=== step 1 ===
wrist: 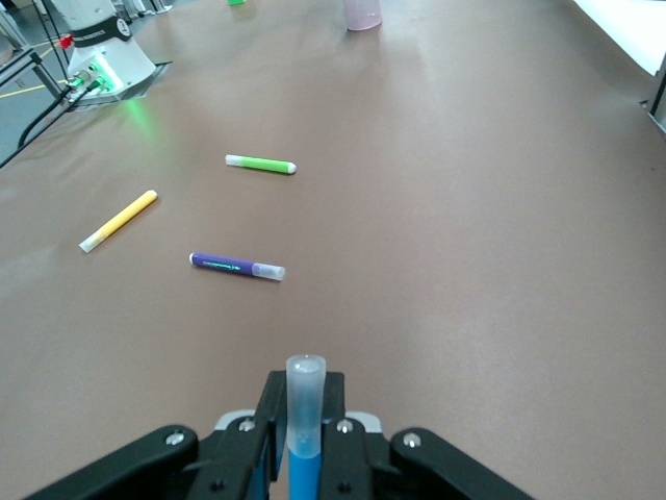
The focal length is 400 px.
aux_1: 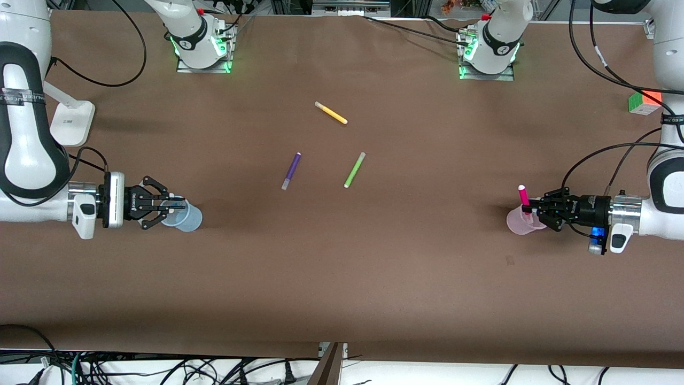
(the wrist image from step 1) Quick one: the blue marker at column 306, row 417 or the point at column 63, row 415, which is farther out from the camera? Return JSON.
{"answer": "point at column 63, row 415"}
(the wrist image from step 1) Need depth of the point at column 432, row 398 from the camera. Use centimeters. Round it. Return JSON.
{"answer_cm": 32}
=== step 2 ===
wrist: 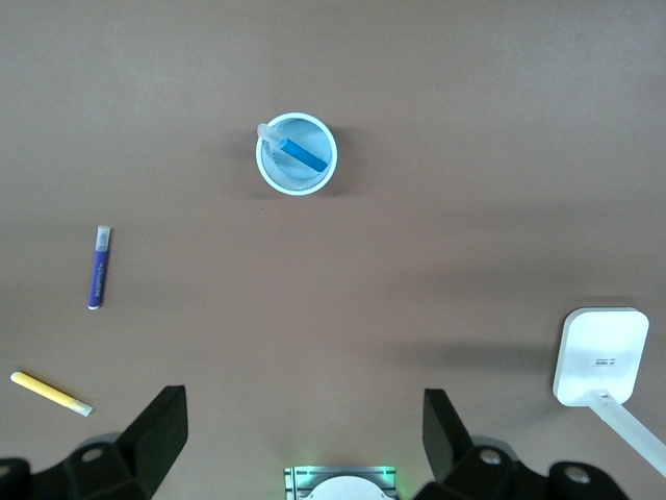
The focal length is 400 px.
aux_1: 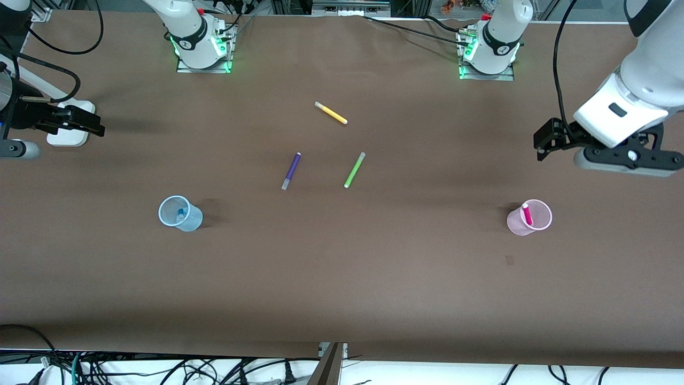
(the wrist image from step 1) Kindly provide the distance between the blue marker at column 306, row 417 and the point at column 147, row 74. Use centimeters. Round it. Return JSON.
{"answer_cm": 111}
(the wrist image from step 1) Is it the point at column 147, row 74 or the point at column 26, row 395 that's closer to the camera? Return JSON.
{"answer": "point at column 26, row 395"}
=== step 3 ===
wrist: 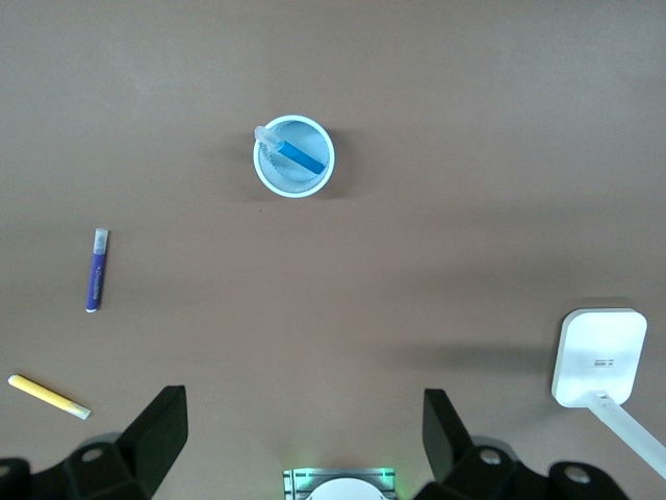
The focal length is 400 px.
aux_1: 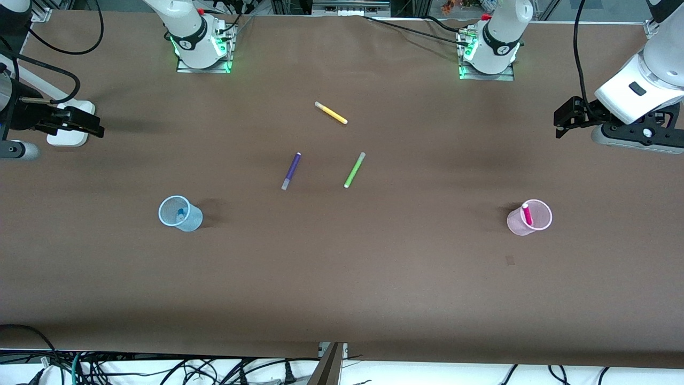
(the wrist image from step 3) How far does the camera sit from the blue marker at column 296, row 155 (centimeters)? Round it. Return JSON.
{"answer_cm": 48}
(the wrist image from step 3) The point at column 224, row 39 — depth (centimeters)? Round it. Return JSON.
{"answer_cm": 50}
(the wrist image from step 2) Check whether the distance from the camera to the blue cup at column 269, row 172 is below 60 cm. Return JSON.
{"answer": true}
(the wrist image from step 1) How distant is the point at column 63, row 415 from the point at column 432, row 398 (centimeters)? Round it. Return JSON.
{"answer_cm": 36}
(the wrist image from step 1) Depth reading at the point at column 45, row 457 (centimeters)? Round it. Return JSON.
{"answer_cm": 37}
